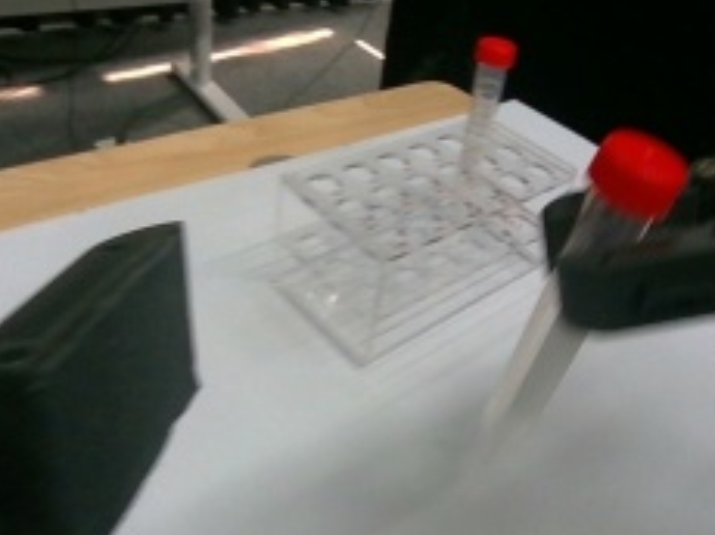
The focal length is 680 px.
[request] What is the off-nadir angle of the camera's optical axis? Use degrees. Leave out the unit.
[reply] 51
